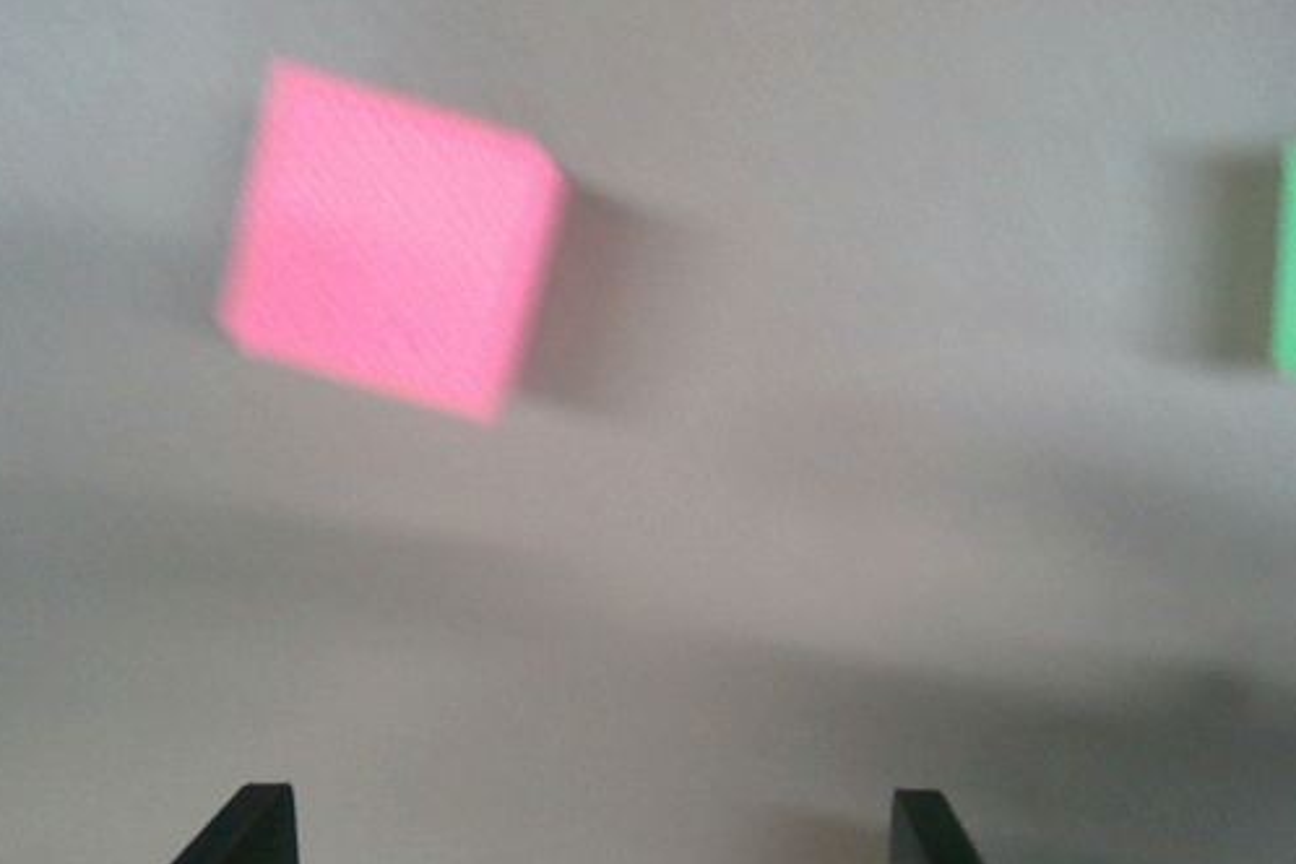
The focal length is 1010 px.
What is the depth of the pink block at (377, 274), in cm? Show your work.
Actual size ~ 6.2 cm
Edge pixels: (347, 380), (427, 105)
Apparent size = sqrt((427 - 347)**2 + (380 - 105)**2) = 286 px
Depth = focal length * actual size / apparent size = 1010 * 6.2 / 286 = 21.9 cm
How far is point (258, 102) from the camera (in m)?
0.27
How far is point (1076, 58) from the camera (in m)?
0.27
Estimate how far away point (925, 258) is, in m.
0.28
